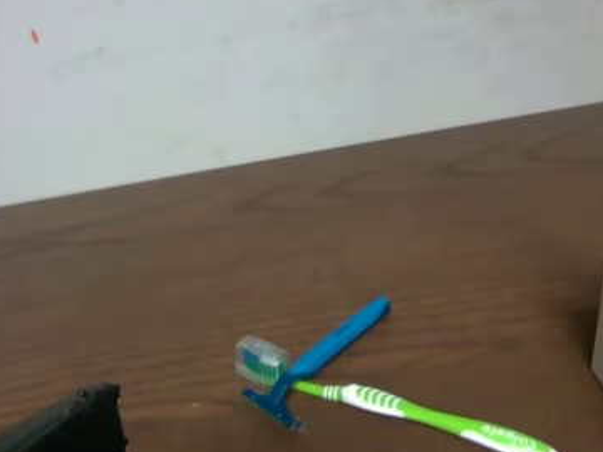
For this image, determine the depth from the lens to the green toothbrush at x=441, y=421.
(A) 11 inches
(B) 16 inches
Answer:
A
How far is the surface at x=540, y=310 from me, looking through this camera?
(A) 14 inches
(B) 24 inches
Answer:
A
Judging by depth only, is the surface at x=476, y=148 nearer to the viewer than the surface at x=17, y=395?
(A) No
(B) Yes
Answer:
A
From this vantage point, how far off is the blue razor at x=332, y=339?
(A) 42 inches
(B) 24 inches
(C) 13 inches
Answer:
C
